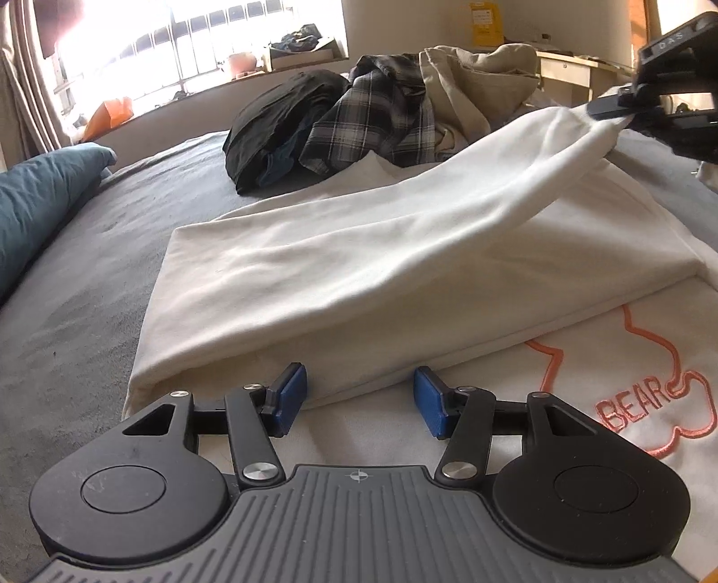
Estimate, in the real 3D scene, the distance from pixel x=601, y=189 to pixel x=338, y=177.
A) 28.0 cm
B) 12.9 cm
A)
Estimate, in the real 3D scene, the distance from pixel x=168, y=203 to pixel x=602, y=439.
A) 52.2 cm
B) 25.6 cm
A)
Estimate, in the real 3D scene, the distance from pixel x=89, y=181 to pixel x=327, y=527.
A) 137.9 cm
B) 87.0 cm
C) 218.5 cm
B)
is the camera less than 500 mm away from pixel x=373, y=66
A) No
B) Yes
B)
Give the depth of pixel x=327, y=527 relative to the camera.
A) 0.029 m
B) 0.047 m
B)
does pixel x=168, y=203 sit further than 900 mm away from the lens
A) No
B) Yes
A)
